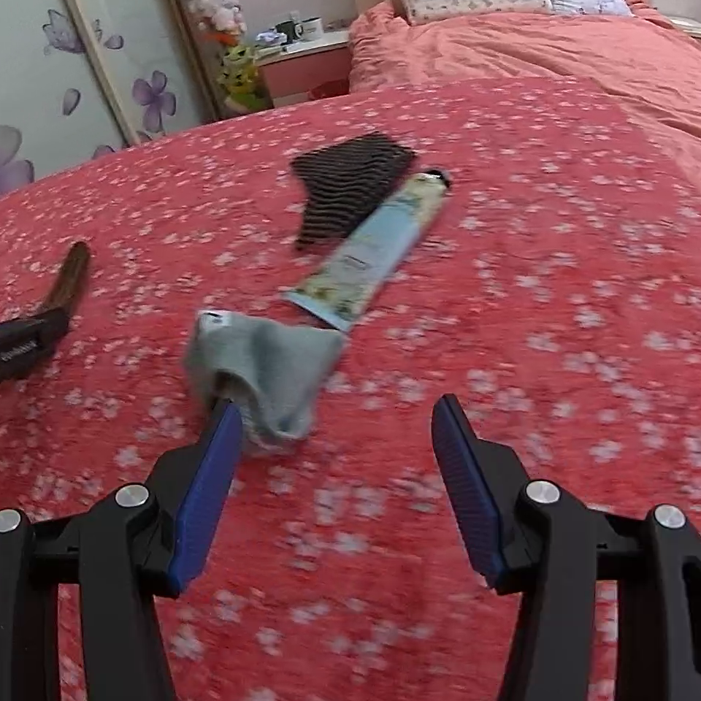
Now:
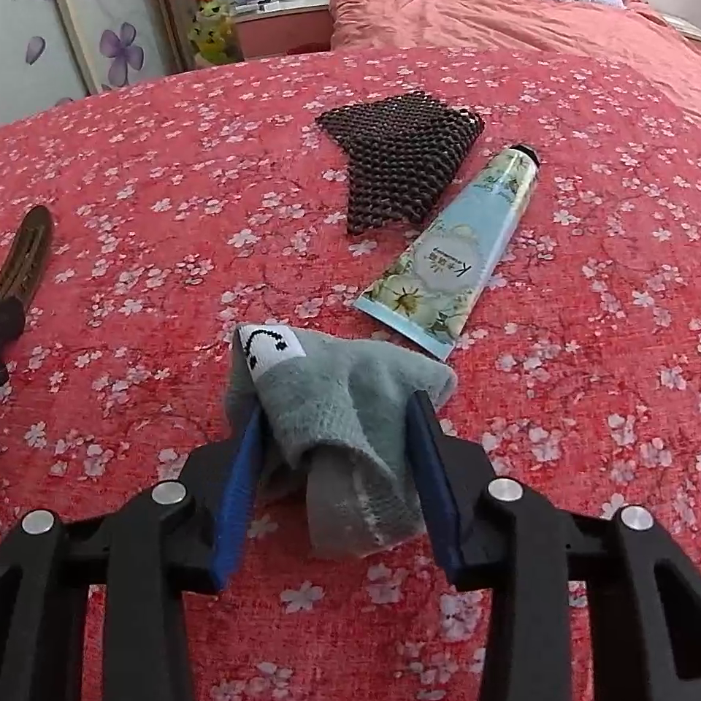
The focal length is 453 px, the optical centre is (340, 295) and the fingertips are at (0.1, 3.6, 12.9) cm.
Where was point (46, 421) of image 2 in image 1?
[81, 387]
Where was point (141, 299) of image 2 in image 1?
[151, 304]
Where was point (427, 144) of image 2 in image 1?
[363, 177]
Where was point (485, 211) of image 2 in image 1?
[390, 224]
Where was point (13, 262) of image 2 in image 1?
[60, 284]
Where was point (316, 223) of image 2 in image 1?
[276, 244]
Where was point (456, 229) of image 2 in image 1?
[365, 239]
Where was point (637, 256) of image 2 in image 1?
[532, 247]
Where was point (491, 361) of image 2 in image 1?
[381, 332]
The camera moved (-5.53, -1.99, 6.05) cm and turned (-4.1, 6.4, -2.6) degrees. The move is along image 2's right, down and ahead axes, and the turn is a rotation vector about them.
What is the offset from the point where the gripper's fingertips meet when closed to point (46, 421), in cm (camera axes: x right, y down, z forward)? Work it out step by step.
In image 1: (81, 387)
Lens distortion: too large to triangulate
Depth by eye: about 14.1 cm
Right of the camera: about -11.2 cm
Down from the camera: about 4.8 cm
From the fingertips = (right, down, depth) - fingertips = (-11.2, 4.8, 14.1) - (0.1, 3.6, 12.9) = (-11.3, 1.2, 1.2) cm
If I closed now, would that point be between the fingertips? no
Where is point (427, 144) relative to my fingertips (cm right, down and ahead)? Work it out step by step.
In image 1: (363, 177)
Lens distortion: small
Corrected for the turn = (363, 177) rotated by (4.1, -6.4, 2.6) degrees = (318, 142)
Shift in x = 318 - 427 = -109 px
Pixels from centre = 318 - 340 = -22 px
Depth = (focal length * move right - pixels from centre * move ahead) / shift = (453 * (-5.53) - (-22) * 6.05) / (-109) = (-2505.09 - (-133.1)) / (-109) = -2371.99 / (-109) = 21.8 cm
Right of the camera: about 4.4 cm
Down from the camera: about -7.7 cm
From the fingertips = (right, down, depth) - fingertips = (4.4, -7.7, 21.8) - (0.1, 3.6, 12.9) = (4.3, -11.3, 8.9) cm
If I closed now, would that point be between the fingertips? no
